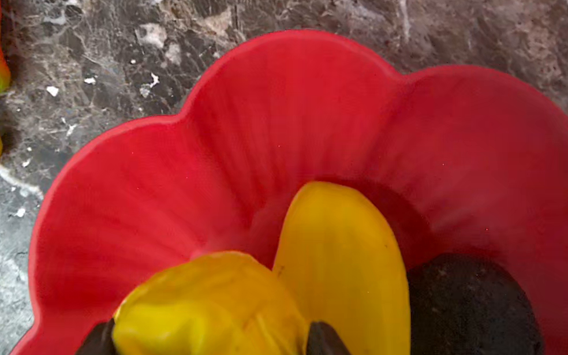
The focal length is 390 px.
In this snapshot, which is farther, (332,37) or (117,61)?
(117,61)

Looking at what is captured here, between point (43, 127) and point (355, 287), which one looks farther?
point (43, 127)

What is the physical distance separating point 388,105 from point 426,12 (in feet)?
0.244

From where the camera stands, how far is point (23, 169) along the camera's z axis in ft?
0.581

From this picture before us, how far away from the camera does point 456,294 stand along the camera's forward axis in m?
0.170

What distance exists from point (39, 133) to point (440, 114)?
7.35 inches

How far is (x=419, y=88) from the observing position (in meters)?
0.164

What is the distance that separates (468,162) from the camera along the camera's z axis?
0.185 meters

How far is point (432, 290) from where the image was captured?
173 millimetres

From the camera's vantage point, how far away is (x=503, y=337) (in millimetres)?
165

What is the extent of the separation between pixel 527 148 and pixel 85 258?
0.586 feet

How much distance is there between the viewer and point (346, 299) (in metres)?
0.144

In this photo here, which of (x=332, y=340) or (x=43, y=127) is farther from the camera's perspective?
(x=43, y=127)

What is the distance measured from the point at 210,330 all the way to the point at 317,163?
11.6cm

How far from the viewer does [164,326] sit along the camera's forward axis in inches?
3.26

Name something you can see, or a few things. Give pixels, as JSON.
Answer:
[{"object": "round yellow fruit", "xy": [198, 285]}]

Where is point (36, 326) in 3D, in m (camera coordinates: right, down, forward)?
(-0.089, 0.050, 0.134)

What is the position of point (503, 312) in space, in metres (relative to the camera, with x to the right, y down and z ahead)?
(0.076, 0.044, 0.167)
